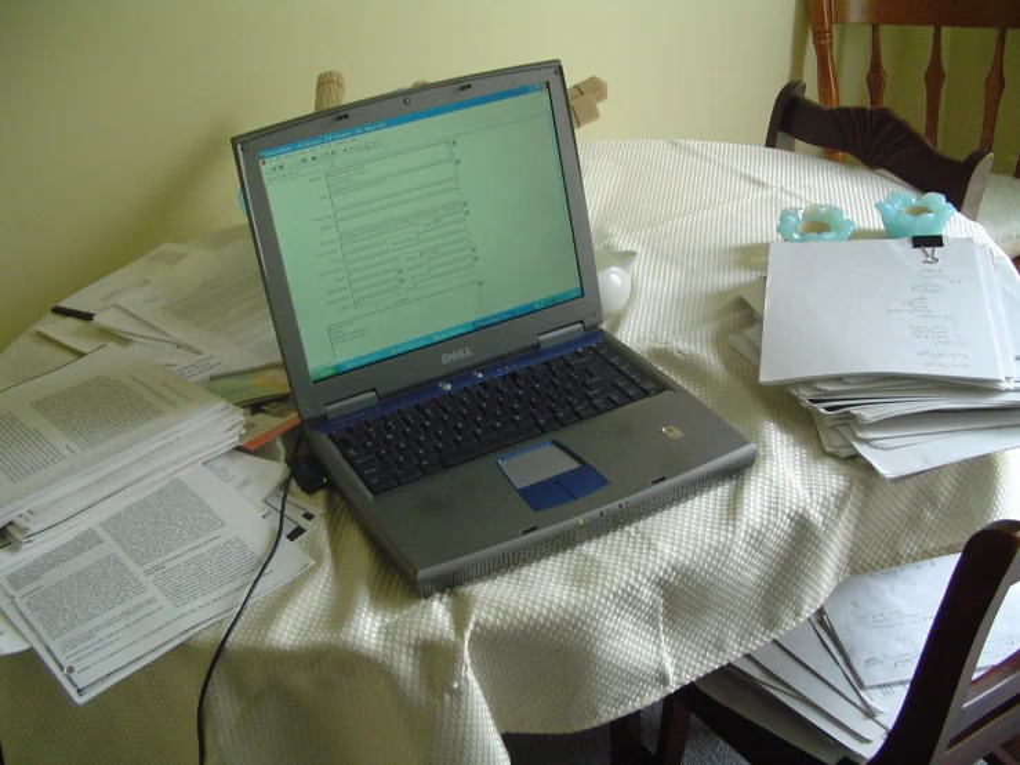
[request] How far does the camera sit from the black cable at (244, 604)?
[reply] 1.09 metres
[request] Which is more close to camera, the teal flower ornament at (914, 214) or the laptop keyboard at (490, 414)?
[reply] the laptop keyboard
[request] Camera distance of the handwritten page at (881, 314)?
[reply] 1.26 metres
